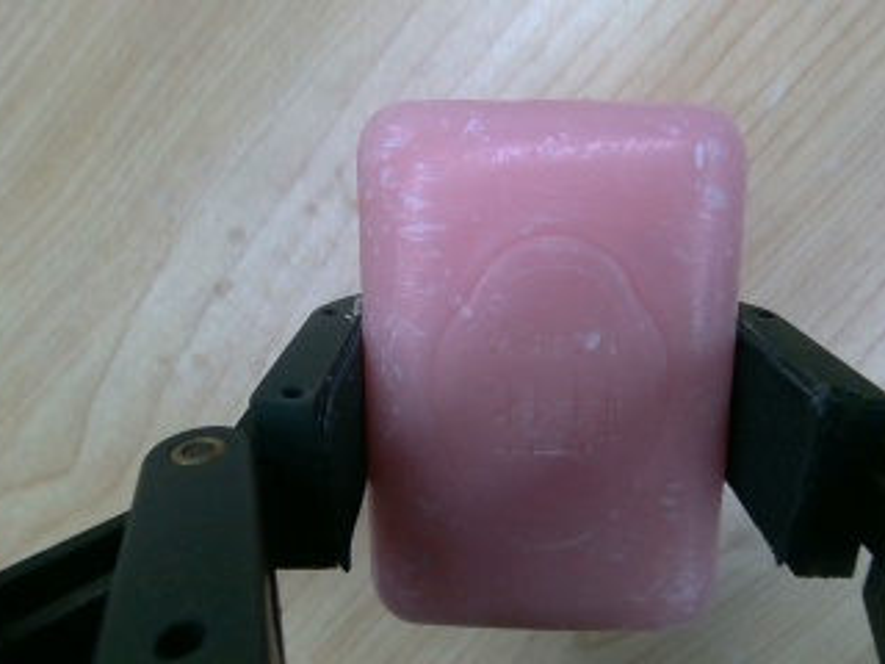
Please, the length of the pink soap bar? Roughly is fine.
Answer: 0.07 m.
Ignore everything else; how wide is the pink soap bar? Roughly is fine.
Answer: 0.05 m.
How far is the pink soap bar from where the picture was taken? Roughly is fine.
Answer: 0.07 m.
